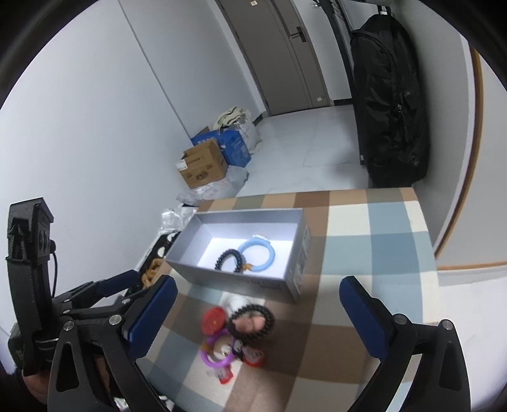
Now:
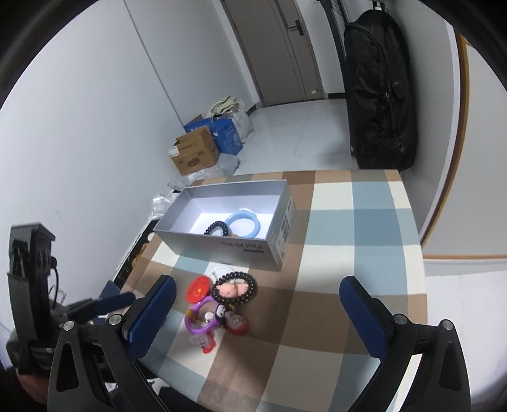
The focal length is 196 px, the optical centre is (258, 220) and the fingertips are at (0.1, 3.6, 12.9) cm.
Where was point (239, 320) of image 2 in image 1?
[257, 355]
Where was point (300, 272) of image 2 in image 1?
[317, 304]
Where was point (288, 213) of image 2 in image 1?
[304, 243]
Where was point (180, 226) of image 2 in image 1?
[192, 253]
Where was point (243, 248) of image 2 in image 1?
[259, 285]
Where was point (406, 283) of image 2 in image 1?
[422, 313]
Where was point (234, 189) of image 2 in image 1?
[247, 216]
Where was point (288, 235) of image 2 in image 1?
[304, 266]
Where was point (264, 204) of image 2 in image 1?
[278, 232]
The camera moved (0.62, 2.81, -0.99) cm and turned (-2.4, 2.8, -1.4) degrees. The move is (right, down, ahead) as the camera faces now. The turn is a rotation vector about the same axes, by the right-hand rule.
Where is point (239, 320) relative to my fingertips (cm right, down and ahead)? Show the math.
In image 1: (257, 355)
Lens distortion: too large to triangulate
Depth by eye ≈ 18.4 cm
Right of the camera ≈ -2.0 cm
Down from the camera ≈ 10.4 cm
From the fingertips = (right, down, depth) - fingertips = (-2.0, 10.4, 18.4) - (0.1, 3.6, 12.9) = (-2.1, 6.8, 5.5) cm
Between the fingers? no
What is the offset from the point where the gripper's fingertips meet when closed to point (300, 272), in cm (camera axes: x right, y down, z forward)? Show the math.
In image 1: (317, 304)
Lens distortion: too large to triangulate
Depth by eye ≈ 21.7 cm
Right of the camera ≈ 4.8 cm
Down from the camera ≈ 6.0 cm
From the fingertips = (right, down, depth) - fingertips = (4.8, 6.0, 21.7) - (0.1, 3.6, 12.9) = (4.7, 2.4, 8.8) cm
Between the fingers? no
